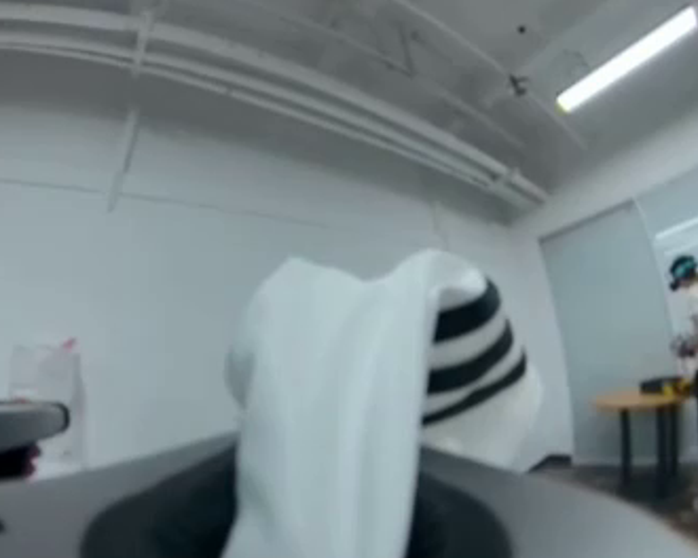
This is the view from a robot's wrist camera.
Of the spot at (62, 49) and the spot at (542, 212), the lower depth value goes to the spot at (62, 49).
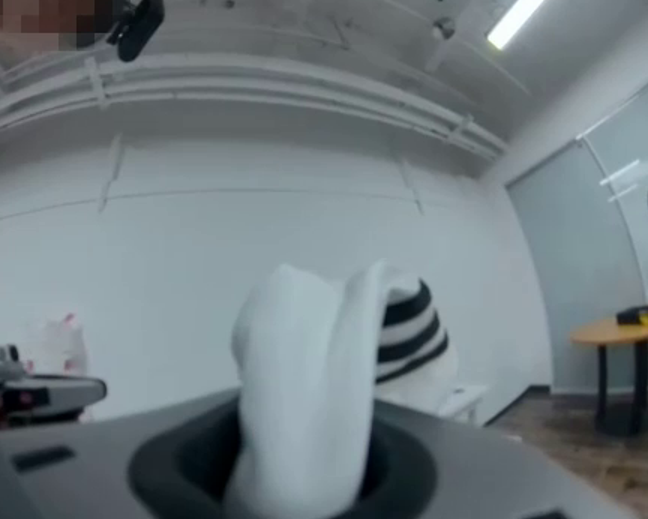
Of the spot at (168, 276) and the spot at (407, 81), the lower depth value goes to the spot at (168, 276).
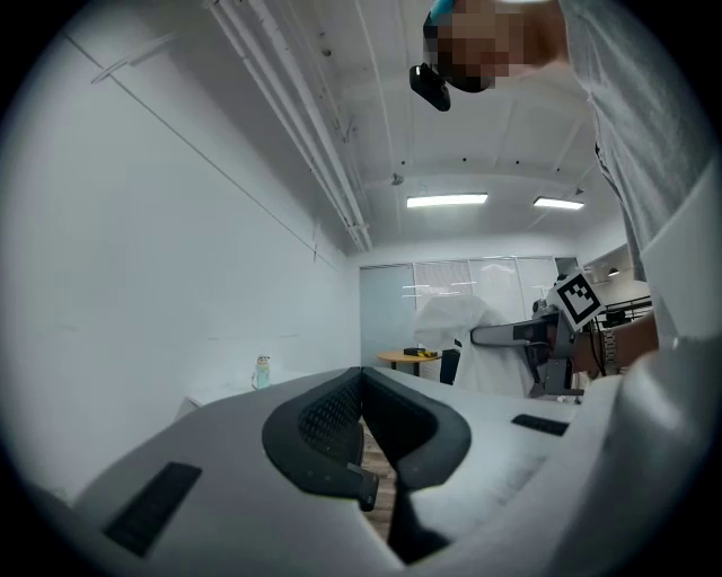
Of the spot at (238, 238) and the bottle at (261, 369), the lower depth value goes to the bottle at (261, 369).
